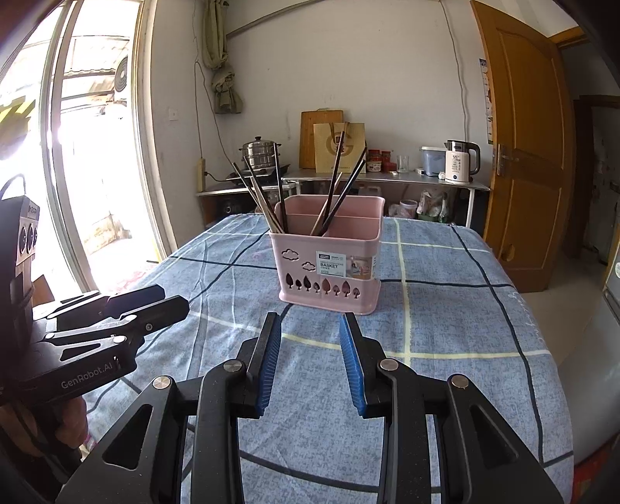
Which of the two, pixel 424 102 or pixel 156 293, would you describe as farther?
pixel 424 102

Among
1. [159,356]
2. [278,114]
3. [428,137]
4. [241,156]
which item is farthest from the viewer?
[241,156]

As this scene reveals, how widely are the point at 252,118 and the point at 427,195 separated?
140.1 centimetres

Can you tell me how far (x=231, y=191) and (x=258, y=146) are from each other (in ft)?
1.126

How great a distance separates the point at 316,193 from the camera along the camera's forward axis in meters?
1.588

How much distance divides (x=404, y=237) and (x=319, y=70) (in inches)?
60.17

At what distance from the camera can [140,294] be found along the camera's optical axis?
6.25 inches

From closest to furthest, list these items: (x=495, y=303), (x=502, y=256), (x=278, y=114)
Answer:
(x=495, y=303), (x=502, y=256), (x=278, y=114)

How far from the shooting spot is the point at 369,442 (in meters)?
0.158

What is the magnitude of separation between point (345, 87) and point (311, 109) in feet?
0.975

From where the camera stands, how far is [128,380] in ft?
0.694

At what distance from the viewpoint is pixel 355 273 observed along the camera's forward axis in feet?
0.965

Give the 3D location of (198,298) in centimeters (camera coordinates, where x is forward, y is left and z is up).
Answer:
(36.7, 18.3, -6.4)

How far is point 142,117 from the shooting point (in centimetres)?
98.5

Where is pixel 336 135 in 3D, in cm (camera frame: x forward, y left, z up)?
(127.5, -16.5, 73.9)

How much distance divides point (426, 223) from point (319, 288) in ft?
1.358

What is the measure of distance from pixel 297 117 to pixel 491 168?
147.3 centimetres

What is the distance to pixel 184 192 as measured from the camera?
138.1 centimetres

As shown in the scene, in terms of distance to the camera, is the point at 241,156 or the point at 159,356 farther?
the point at 241,156

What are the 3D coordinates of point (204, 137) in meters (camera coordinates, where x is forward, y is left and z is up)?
(1.430, 0.740, 0.877)

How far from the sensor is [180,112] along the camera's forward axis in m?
1.177

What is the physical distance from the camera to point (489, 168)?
125.6cm
